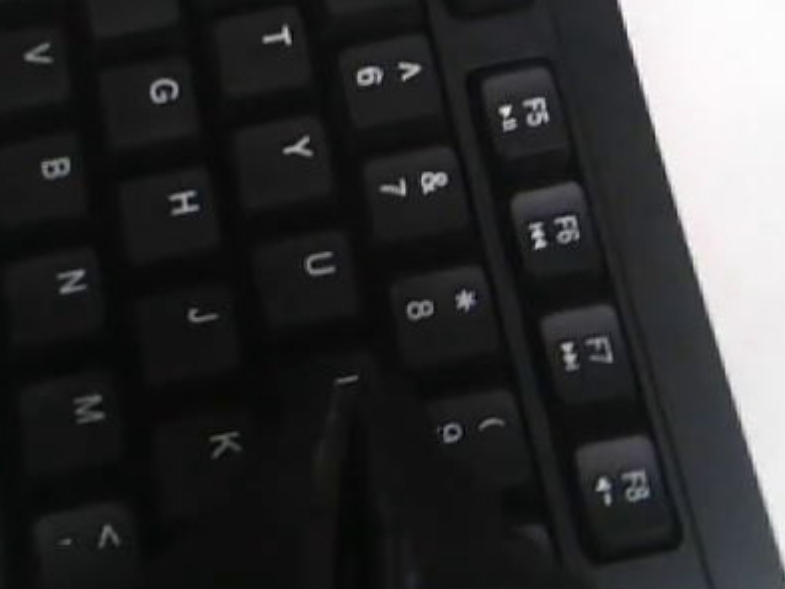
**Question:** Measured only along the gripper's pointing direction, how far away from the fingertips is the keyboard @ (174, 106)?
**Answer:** 2.0 inches

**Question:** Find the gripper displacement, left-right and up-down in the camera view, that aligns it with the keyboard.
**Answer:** left 1.1 inches / up 1.5 inches

